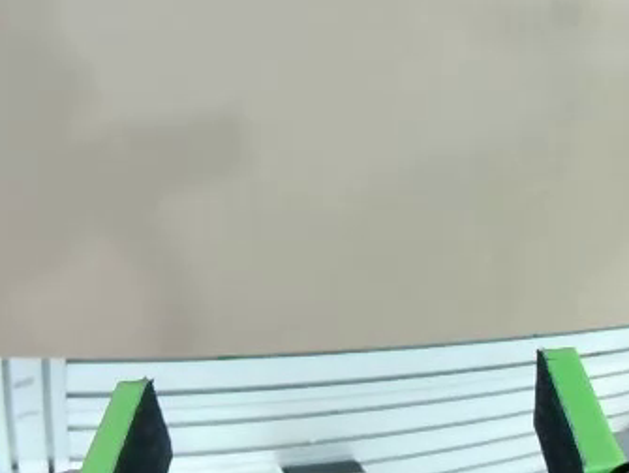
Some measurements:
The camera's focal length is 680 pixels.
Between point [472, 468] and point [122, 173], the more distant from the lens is point [472, 468].
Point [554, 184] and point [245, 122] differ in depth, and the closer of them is point [245, 122].
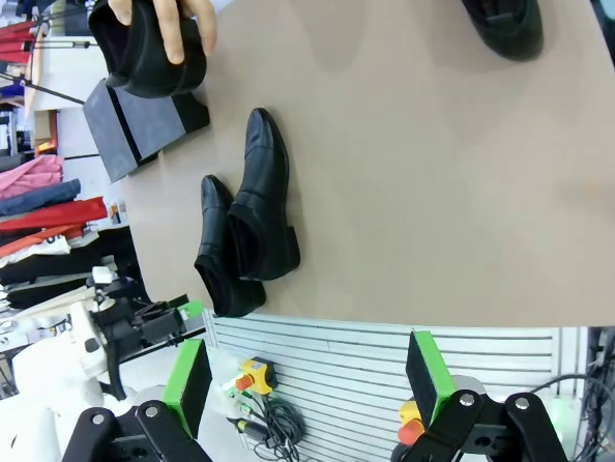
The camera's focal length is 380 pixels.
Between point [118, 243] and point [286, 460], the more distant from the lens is point [118, 243].
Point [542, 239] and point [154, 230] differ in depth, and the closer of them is point [542, 239].
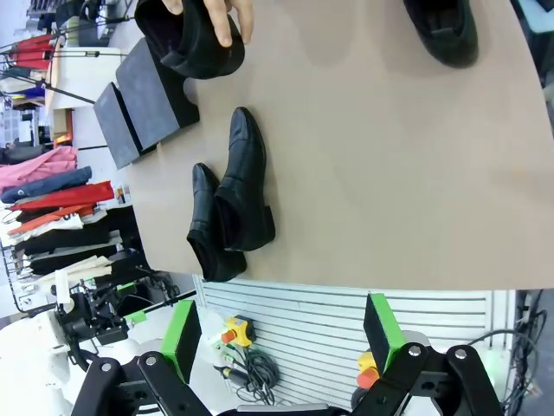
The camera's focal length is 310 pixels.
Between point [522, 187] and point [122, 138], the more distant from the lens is point [122, 138].
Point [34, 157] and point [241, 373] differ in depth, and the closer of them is point [241, 373].
